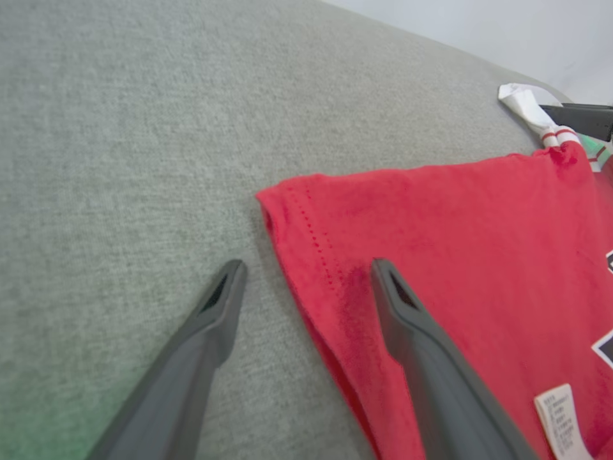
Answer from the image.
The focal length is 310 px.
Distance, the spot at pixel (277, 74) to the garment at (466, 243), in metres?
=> Just about 0.116 metres.
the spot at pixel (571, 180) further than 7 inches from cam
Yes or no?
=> yes
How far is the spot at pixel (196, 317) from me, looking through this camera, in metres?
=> I'd say 0.077 metres.
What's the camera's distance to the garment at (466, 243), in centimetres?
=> 14.3 centimetres, roughly.
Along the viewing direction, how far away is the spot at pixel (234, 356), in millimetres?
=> Around 83 millimetres.
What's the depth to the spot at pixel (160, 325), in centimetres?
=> Its depth is about 7.8 centimetres.
